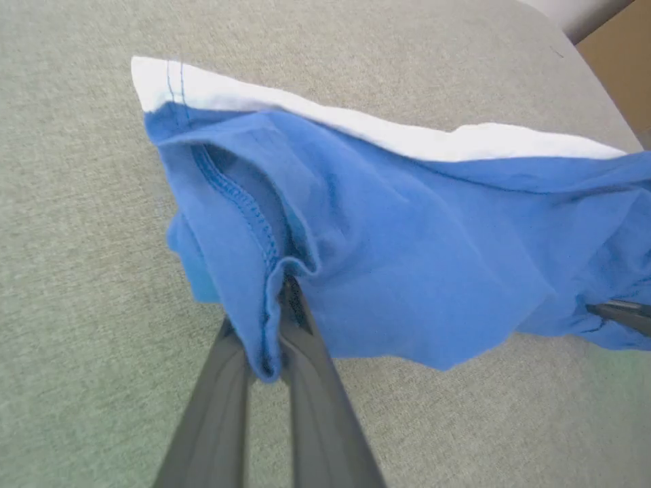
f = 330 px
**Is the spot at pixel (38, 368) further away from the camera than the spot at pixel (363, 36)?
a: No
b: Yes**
a: No

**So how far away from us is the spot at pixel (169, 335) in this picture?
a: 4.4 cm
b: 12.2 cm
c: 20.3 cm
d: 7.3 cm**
b: 12.2 cm

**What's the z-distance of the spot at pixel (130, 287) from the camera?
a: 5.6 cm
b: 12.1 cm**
b: 12.1 cm

